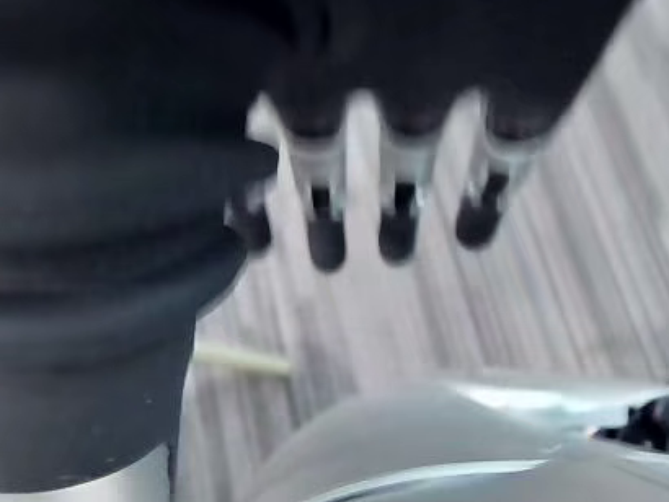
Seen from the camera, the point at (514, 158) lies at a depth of 14 cm.
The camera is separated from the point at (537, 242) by 58 cm.
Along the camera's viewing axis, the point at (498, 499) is 7 cm out.
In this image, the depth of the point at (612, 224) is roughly 55 cm.
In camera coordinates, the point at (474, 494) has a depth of 7 cm.
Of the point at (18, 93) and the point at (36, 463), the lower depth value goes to the point at (18, 93).
